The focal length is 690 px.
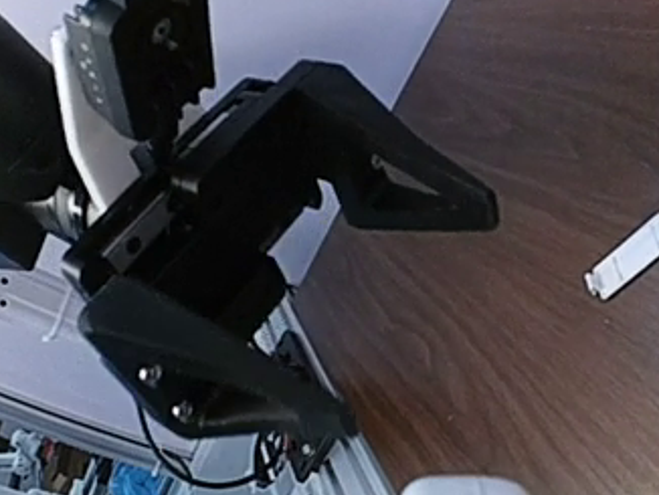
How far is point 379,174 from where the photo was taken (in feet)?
0.81

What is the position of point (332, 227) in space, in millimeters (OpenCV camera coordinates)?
(4, -23, 783)

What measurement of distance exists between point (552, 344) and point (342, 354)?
10.67 inches

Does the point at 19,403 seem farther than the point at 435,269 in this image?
Yes

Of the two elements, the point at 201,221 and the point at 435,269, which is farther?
the point at 435,269

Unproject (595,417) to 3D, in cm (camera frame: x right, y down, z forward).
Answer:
(14.0, 9.2, 34.1)

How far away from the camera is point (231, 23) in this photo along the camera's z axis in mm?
736

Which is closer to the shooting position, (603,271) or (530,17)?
(603,271)

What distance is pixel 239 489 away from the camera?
2.381 feet

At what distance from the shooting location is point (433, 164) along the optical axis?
0.700ft

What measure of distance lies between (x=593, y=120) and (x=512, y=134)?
0.308 ft

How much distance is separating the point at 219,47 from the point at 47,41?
0.20 metres

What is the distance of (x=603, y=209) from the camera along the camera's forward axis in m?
0.40

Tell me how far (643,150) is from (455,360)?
19.5 cm

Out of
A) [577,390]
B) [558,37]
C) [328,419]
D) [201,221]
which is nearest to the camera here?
[328,419]

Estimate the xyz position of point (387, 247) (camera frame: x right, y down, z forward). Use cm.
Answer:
(5.4, 0.0, 63.9)

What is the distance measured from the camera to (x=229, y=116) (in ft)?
0.77

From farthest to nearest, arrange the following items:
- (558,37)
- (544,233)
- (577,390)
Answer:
(558,37) → (544,233) → (577,390)

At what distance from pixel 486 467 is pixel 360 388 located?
18.9 centimetres

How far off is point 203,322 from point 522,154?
14.58 inches

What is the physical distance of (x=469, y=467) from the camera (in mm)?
418

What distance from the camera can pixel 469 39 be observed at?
0.65 m

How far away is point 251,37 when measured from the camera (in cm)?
74.6
